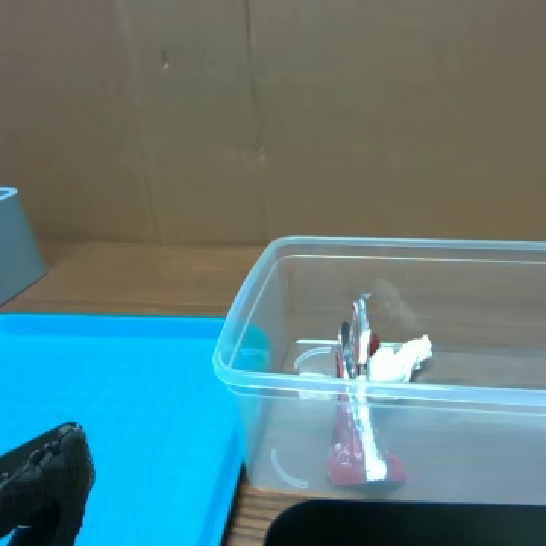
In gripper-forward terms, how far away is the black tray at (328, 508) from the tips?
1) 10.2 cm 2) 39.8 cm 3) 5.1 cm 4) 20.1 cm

1)

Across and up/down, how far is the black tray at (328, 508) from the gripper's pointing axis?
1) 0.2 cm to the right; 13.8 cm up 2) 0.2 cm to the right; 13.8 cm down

2)

